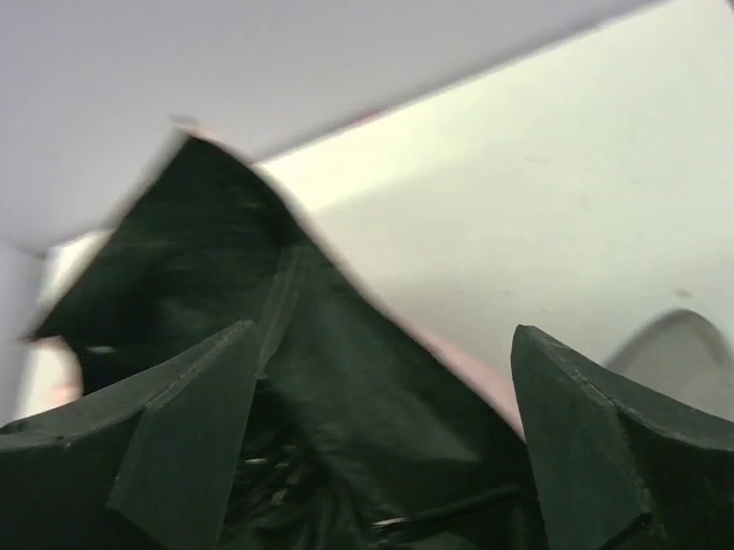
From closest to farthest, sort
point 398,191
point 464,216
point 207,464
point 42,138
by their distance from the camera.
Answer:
1. point 207,464
2. point 464,216
3. point 398,191
4. point 42,138

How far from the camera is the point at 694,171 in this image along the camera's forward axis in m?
0.52

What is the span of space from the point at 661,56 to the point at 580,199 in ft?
0.70

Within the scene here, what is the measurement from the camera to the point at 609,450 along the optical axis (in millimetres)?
82

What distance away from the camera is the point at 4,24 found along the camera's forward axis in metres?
0.59

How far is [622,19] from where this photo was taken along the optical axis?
646 millimetres

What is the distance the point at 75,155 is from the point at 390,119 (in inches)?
18.62

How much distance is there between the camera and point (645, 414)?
0.08 m

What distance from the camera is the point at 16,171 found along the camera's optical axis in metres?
0.80

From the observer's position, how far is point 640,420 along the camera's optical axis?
0.249ft

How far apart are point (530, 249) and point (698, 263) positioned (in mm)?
164

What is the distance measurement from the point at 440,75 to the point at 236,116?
0.30m

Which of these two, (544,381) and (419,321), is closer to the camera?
(544,381)

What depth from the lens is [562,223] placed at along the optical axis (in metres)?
0.56

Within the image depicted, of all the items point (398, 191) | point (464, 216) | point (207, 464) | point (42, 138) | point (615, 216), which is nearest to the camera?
point (207, 464)

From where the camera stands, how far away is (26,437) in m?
0.07

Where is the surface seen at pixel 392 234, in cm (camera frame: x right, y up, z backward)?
(3.2, 5.1, -65.1)

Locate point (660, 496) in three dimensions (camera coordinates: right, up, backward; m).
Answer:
(0.039, -0.029, -0.066)

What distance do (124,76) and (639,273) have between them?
65.9cm

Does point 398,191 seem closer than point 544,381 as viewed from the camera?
No

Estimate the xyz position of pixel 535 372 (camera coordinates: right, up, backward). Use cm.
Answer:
(4.1, -2.4, -12.3)

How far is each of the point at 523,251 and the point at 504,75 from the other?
267 mm

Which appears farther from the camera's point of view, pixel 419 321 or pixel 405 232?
pixel 405 232
